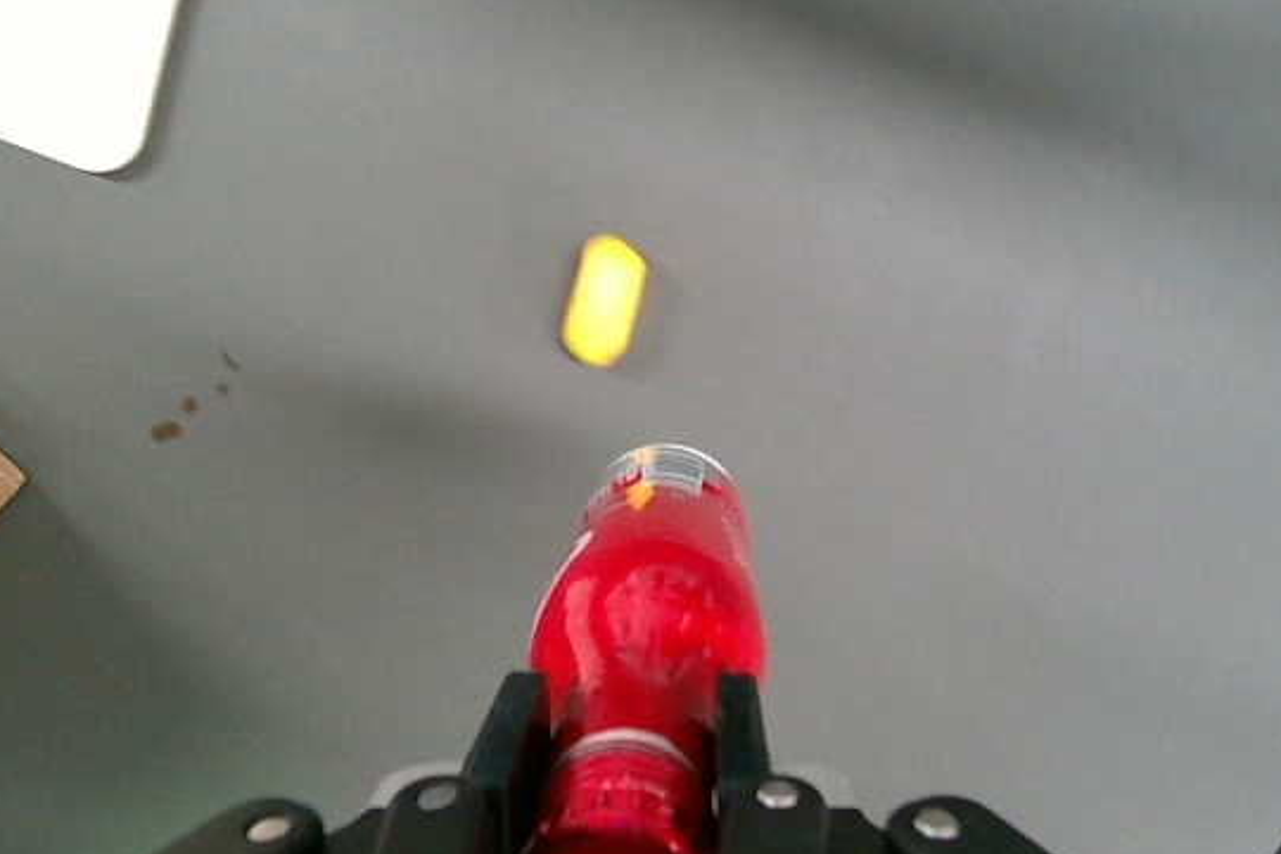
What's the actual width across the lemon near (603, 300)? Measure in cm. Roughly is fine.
4 cm

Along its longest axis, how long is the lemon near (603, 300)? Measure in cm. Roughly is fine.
8 cm

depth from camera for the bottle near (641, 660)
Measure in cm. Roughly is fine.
15 cm

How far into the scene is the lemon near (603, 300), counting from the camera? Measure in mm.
573 mm

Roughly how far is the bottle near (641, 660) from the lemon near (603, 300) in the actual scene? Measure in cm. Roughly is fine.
44 cm

